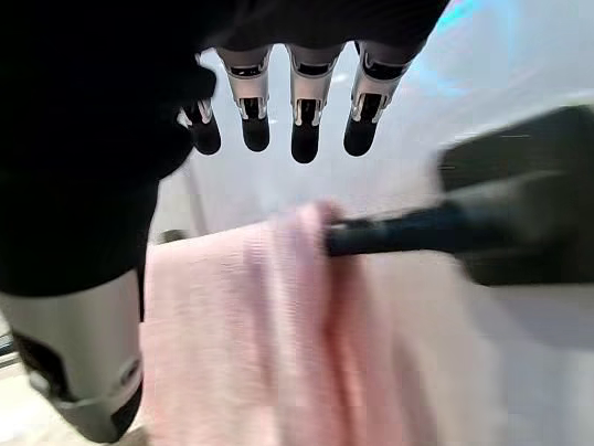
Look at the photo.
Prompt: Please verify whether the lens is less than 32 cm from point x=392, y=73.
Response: Yes.

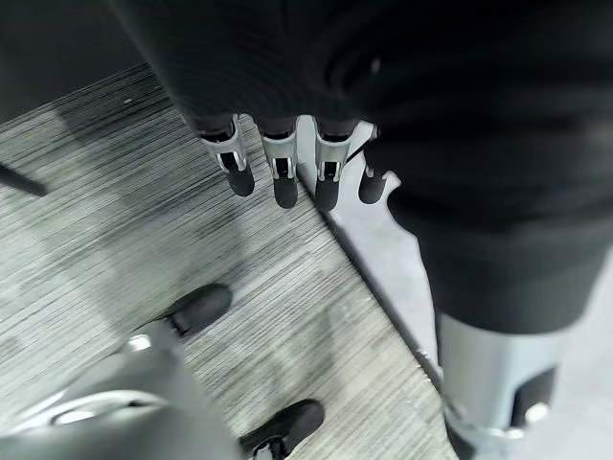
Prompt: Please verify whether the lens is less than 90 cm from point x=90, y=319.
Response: Yes.

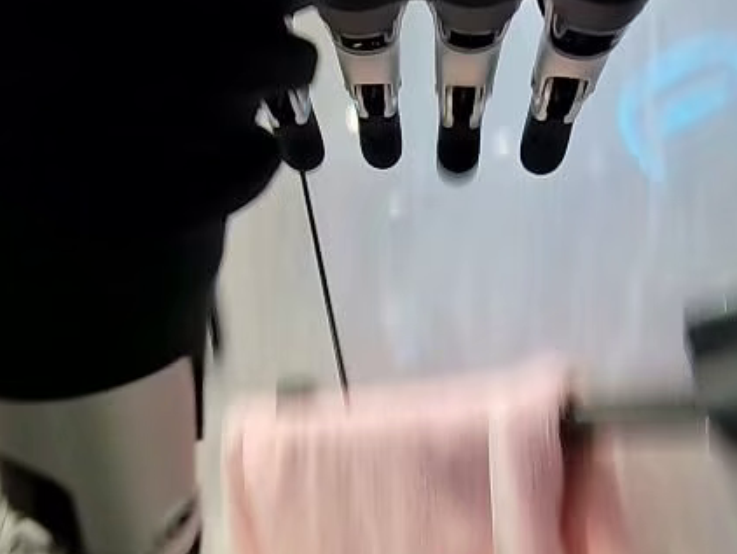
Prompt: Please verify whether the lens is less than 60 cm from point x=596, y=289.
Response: Yes.

